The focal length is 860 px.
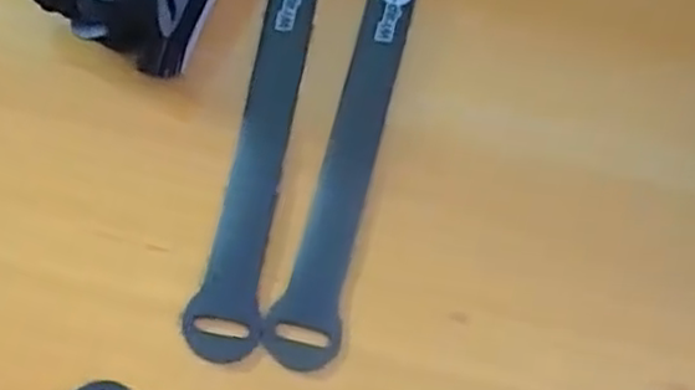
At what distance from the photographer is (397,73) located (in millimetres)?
352

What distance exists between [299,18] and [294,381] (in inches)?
6.04

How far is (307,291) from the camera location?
30.9 cm

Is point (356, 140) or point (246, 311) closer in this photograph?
point (246, 311)

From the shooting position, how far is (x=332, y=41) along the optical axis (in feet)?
1.17

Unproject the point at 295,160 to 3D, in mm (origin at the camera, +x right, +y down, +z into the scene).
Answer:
(-20, -13, 329)

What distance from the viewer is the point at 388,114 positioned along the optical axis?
34.4cm

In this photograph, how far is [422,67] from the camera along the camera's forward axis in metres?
0.36

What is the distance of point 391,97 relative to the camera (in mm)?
348

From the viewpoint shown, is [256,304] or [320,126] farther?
[320,126]

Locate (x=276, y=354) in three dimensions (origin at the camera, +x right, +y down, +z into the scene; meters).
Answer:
(-0.025, 0.056, 0.299)

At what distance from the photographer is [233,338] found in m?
0.30

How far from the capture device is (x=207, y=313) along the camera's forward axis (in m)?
0.30

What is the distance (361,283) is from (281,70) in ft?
0.32

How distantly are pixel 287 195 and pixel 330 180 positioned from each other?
18 mm

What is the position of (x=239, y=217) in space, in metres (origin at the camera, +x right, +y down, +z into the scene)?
(-0.041, 0.009, 0.320)

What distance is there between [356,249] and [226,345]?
0.06m

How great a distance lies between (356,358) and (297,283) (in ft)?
0.11

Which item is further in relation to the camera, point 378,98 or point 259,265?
point 378,98

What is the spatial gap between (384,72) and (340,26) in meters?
0.03

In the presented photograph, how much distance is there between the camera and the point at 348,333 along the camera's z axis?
0.30 meters
